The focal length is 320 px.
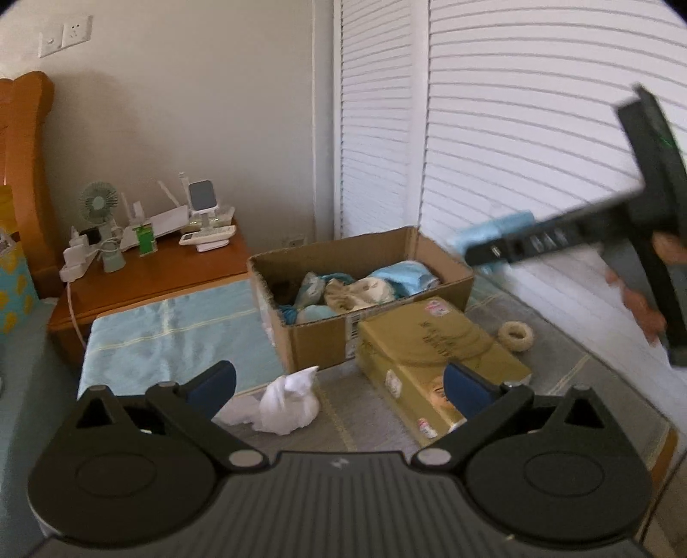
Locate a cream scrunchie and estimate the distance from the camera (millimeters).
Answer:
(515,337), 320 millimeters

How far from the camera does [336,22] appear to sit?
0.690 meters

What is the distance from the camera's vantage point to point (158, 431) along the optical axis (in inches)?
3.07

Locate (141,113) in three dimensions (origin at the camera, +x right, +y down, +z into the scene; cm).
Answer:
(-54.2, -47.7, 65.3)

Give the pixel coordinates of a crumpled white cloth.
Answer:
(286, 404)

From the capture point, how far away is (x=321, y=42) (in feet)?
2.437

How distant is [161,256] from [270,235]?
421 mm

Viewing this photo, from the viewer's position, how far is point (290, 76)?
78.5 centimetres

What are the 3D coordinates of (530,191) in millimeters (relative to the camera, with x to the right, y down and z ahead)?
(253, -129, 356)

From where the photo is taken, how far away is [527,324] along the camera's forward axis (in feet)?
1.138

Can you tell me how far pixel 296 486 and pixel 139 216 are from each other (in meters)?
0.754

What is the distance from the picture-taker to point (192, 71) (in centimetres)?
66.1

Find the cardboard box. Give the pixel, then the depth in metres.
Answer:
(361, 296), 0.358 metres

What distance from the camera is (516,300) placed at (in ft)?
1.286

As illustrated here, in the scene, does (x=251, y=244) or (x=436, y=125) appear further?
(x=251, y=244)

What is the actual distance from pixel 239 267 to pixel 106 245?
0.338 metres

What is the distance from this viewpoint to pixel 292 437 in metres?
0.243

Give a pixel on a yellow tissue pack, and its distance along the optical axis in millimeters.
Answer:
(434,356), 237 millimeters

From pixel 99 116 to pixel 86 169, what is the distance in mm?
155

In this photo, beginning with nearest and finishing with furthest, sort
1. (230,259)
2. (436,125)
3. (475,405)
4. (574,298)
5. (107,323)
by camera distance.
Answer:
(475,405)
(574,298)
(107,323)
(436,125)
(230,259)

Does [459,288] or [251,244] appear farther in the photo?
[251,244]
